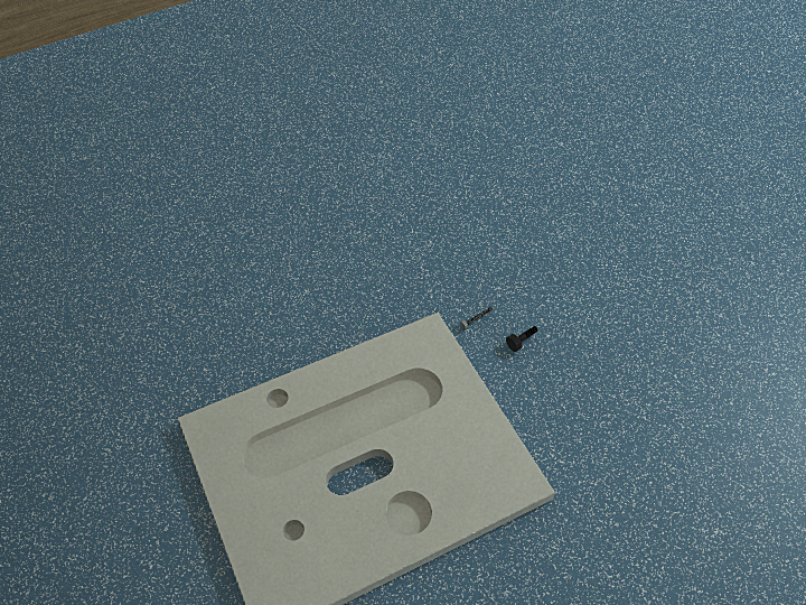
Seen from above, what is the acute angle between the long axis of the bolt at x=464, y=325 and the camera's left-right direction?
About 36°.

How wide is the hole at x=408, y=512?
About 2.8 cm.

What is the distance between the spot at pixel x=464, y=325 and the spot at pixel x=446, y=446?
About 9.8 cm.

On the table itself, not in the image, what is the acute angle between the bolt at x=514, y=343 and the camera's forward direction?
About 54°.

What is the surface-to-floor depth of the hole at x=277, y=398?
About 0.7 cm.

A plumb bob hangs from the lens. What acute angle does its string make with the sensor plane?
About 53°.

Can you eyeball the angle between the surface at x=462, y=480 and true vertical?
About 90°.

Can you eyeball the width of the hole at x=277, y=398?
About 1.4 cm.

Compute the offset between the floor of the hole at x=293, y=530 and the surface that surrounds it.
About 0.7 cm.

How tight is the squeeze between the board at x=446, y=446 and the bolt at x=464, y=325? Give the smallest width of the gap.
About 1.2 cm.

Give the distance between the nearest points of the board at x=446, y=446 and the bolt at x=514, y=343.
About 3.3 cm.

